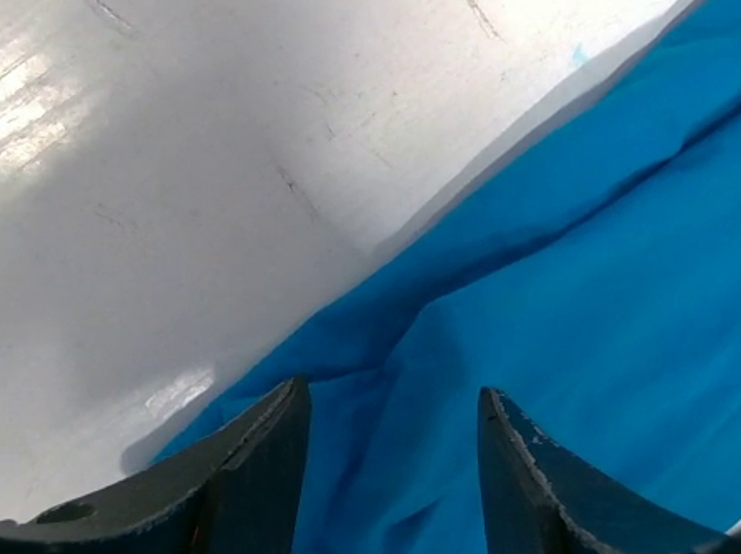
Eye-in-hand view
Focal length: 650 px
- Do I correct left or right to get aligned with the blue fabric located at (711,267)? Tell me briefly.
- Easy: right.
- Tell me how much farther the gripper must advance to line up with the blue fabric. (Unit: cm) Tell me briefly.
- 6.4 centimeters in the pointing direction.
